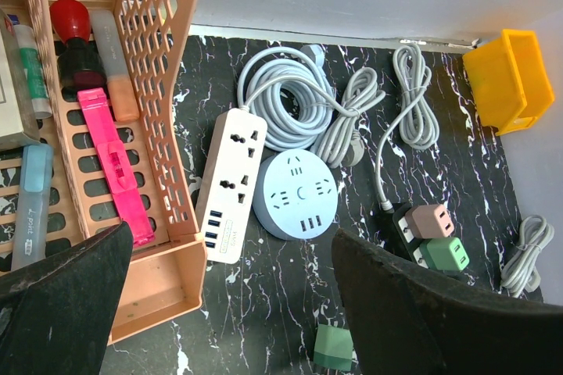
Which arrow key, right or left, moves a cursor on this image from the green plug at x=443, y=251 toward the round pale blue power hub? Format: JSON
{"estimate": "left"}
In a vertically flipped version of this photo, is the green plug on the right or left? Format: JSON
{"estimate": "right"}
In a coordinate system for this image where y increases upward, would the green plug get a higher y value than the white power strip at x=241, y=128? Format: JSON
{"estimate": "no"}
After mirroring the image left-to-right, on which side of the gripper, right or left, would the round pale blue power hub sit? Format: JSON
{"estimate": "left"}
